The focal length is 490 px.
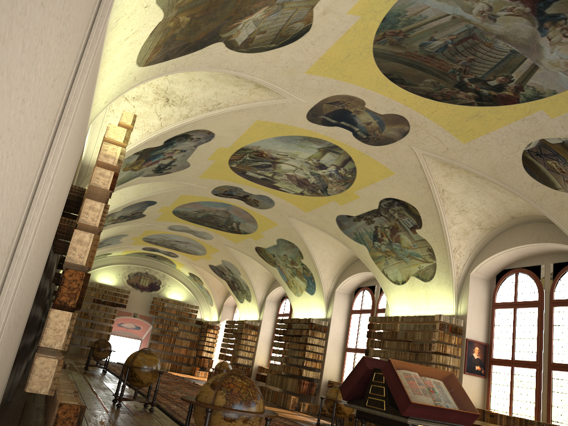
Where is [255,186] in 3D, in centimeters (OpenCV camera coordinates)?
(-100, -129, 1749)

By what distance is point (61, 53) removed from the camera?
274 cm

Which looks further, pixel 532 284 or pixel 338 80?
pixel 532 284

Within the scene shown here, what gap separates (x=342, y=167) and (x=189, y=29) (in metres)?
8.36

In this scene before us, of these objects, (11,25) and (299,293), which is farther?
(299,293)

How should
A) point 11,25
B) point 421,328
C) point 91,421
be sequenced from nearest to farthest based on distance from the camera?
point 11,25
point 91,421
point 421,328

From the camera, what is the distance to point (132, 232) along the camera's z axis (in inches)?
1026

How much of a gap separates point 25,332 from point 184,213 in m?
13.4

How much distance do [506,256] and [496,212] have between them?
1551mm

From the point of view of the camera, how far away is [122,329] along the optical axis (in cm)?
3666

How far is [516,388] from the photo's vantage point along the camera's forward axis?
13.4m

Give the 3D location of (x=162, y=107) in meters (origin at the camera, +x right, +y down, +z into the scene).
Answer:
(-2.67, -2.52, 10.79)

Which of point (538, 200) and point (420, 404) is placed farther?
point (538, 200)

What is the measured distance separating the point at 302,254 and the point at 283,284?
385 centimetres

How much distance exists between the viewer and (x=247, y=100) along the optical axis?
10.9 metres

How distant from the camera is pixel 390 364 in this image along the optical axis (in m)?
7.26

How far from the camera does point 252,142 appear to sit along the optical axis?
44.7 ft

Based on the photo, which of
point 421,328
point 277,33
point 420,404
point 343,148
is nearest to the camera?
point 420,404

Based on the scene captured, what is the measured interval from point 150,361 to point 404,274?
8.86 metres

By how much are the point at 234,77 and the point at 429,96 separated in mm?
4058

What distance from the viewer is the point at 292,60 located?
30.3 feet

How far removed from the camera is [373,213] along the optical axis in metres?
16.0

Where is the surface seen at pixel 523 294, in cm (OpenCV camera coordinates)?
(682, 205, 1401)
